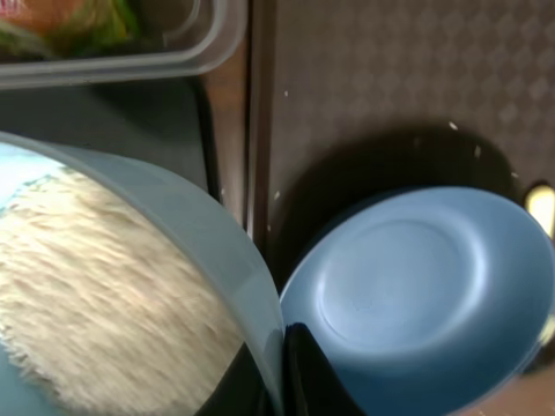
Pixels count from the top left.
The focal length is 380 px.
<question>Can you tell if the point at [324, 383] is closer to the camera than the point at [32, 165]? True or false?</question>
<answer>True.</answer>
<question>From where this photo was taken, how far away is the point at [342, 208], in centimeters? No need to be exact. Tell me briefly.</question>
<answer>The camera is 27 cm from the point at [342, 208].</answer>
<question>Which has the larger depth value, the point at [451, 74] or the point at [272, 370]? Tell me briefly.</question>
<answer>The point at [451, 74] is further away.</answer>
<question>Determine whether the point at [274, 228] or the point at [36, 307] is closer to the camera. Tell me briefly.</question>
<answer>That's the point at [36, 307].</answer>
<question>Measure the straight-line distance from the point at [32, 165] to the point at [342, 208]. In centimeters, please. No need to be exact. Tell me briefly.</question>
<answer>Close to 20 cm.</answer>
